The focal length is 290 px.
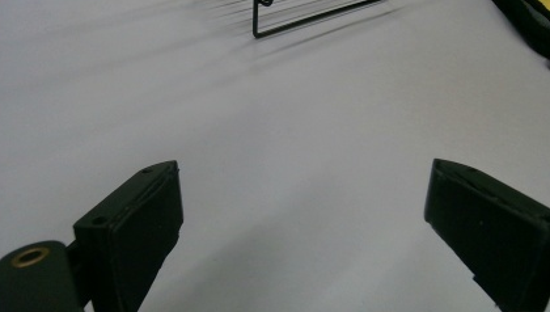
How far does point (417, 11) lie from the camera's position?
1.085ft

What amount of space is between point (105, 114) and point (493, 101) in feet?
0.991

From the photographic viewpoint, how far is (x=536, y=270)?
61 millimetres

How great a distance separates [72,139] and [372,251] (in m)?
0.188

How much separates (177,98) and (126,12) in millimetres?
137

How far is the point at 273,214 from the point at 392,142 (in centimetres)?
10.2

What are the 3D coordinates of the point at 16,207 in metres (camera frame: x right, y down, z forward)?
(-0.133, 0.027, 0.145)

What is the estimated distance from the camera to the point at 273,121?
0.200 metres

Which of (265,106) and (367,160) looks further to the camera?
(265,106)

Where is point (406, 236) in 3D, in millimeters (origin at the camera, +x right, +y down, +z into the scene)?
(72, 44, 156)

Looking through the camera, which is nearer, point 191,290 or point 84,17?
point 191,290

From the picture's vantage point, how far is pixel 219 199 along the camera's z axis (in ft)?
0.521

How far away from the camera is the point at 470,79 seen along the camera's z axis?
25.5 cm

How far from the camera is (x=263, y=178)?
0.170 m

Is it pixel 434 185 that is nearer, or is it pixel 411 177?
pixel 434 185

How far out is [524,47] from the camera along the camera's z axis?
0.300 m

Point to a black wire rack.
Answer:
(311, 15)

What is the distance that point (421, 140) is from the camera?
0.202m
